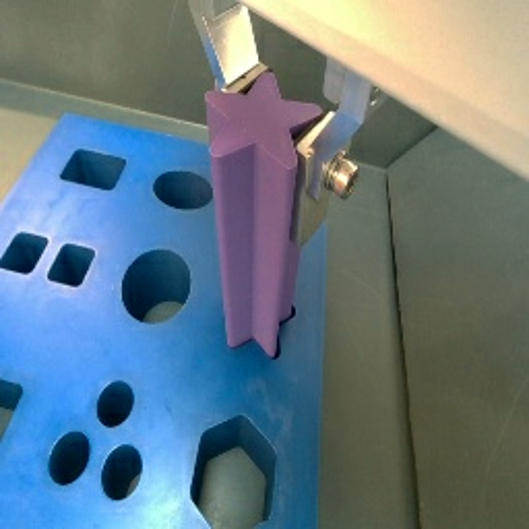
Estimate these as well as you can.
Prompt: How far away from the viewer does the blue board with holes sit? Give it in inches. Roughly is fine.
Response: 7

